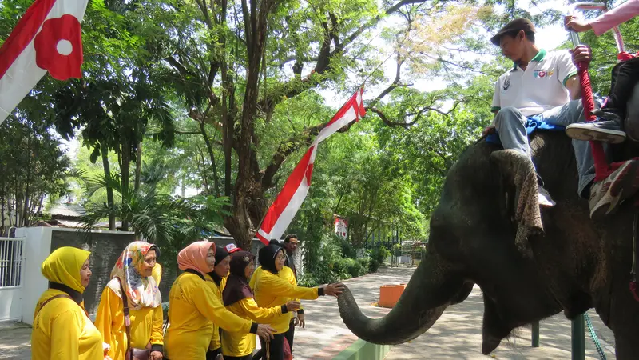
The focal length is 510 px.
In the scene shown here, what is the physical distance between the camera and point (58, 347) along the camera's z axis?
2615mm

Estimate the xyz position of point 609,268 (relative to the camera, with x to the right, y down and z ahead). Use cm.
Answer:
(100, 31, 177)

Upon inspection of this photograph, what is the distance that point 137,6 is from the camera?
9547 millimetres

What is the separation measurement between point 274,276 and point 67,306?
8.79 feet

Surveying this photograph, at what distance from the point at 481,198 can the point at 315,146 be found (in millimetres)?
4736

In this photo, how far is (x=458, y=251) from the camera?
7.19 feet

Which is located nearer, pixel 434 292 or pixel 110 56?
pixel 434 292

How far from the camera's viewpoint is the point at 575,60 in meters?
2.07

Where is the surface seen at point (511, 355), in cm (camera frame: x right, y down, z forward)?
(269, 246, 718)

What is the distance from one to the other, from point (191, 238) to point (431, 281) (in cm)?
653

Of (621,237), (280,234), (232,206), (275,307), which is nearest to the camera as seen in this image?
(621,237)

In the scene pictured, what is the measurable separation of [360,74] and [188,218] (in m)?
6.07

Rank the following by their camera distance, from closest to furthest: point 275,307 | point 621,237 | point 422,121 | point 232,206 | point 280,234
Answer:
point 621,237 < point 275,307 < point 280,234 < point 232,206 < point 422,121

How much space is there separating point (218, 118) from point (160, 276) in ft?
20.8

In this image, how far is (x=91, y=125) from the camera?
8.54 metres

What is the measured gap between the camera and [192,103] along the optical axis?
1097 cm

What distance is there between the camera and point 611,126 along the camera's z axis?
5.76ft

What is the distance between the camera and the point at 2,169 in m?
12.2

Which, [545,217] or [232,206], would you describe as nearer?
[545,217]

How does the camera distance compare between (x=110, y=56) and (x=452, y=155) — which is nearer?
(x=110, y=56)

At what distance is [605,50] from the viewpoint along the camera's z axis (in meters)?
9.51

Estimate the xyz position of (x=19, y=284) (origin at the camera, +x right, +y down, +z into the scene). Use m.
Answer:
(-5.53, 1.92, 9.45)

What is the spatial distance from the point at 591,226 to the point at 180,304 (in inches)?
123
